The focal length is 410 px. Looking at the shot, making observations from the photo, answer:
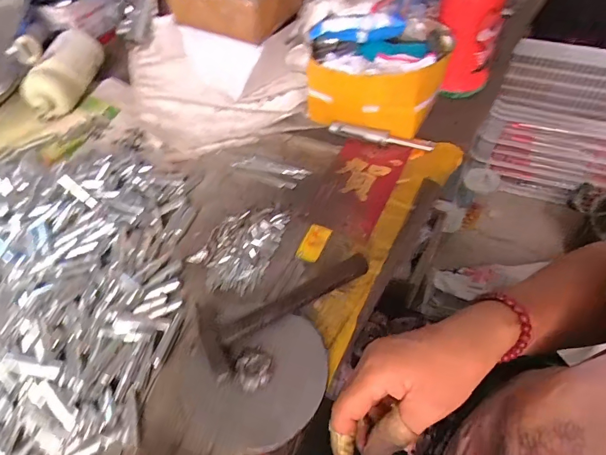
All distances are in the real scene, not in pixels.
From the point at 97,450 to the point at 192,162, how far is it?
0.35 metres

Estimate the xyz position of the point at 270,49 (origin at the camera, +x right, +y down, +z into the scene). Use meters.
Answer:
(-0.046, -0.256, 0.592)

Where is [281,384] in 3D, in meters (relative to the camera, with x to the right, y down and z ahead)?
(-0.019, 0.136, 0.354)

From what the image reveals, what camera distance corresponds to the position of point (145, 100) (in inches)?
26.04

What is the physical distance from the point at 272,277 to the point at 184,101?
352 millimetres

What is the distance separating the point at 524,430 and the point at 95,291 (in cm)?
39.9

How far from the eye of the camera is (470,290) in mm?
972

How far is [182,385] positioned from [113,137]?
1.269 feet

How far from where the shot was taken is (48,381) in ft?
1.13

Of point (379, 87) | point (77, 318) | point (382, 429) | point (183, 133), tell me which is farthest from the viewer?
point (183, 133)

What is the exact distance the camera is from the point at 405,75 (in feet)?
1.56

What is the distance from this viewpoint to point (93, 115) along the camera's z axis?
1.969 ft

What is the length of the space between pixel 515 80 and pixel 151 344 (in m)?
1.41

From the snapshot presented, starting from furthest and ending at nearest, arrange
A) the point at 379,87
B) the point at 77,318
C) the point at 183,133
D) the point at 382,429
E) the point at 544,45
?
the point at 544,45
the point at 183,133
the point at 379,87
the point at 77,318
the point at 382,429

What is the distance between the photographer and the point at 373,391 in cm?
30.5

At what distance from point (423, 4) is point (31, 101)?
59.8 cm

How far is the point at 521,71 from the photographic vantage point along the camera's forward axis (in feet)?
4.33

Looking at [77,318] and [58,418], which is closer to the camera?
[58,418]

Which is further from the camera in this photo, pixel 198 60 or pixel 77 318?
pixel 198 60

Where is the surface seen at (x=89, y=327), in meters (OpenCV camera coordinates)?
(-0.201, 0.094, 0.386)

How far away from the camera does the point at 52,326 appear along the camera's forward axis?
37.3 cm

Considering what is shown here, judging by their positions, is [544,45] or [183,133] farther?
[544,45]

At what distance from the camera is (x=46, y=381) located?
0.34 m
